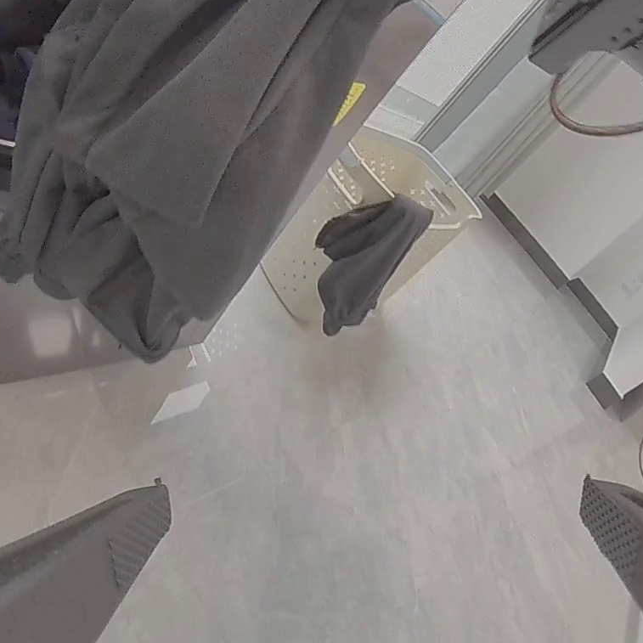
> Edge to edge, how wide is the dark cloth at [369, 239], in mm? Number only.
144
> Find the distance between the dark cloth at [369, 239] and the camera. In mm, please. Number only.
723
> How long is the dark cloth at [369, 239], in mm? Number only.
219
